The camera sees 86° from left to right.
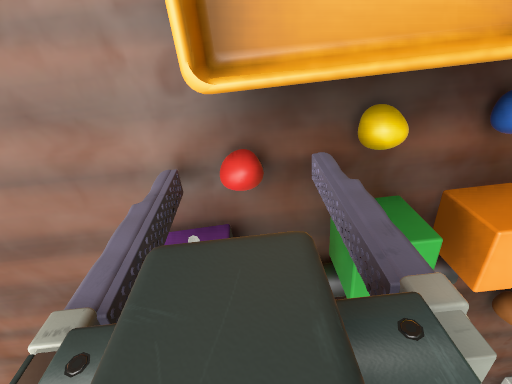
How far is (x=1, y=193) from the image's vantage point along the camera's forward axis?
0.593 feet

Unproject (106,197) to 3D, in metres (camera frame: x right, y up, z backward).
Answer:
(-0.102, -0.004, -0.186)

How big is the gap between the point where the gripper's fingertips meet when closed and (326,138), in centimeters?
5.6

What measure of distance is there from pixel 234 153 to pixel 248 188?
0.073 feet

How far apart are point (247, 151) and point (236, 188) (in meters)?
0.023

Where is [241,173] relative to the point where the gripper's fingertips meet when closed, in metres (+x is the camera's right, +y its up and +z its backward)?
(-0.002, -0.001, 0.014)

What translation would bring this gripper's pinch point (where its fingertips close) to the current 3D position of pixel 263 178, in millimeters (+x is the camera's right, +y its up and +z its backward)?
(11, -2, -16)

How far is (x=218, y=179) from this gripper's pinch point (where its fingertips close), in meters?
0.024

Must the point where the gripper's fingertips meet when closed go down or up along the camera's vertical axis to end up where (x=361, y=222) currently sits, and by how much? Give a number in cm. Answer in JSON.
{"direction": "down", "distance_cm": 2.3}

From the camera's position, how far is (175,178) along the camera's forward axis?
0.520ft

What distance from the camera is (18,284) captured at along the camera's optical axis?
221mm

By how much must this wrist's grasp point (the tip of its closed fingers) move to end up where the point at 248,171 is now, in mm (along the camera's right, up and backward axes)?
(2, 0, 13)

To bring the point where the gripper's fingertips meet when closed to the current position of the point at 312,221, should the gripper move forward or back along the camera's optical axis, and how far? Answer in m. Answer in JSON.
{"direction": "forward", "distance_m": 0.036}

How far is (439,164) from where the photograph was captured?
18.5 centimetres

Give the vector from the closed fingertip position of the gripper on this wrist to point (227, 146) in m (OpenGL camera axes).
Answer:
(-0.012, 0.017, -0.004)

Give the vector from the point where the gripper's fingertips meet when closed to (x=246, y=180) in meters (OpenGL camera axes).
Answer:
(0.001, -0.005, 0.012)

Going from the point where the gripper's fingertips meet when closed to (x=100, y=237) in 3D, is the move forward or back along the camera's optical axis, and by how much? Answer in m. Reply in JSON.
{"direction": "forward", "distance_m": 0.034}

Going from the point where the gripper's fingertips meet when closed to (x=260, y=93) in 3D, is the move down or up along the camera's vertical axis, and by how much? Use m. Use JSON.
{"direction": "up", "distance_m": 0.045}

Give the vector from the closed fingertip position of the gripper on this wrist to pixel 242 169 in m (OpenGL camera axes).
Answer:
(-0.001, 0.001, 0.014)

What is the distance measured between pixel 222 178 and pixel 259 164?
0.023 metres
